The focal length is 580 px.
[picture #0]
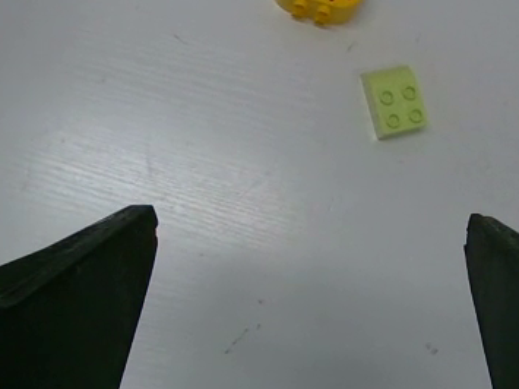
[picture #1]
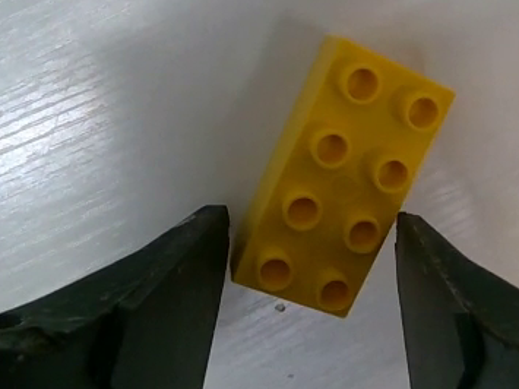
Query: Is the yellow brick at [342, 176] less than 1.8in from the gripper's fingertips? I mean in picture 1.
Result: Yes.
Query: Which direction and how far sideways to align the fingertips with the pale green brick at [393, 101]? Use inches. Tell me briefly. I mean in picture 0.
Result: Roughly 1.8in right for the pale green brick at [393, 101].
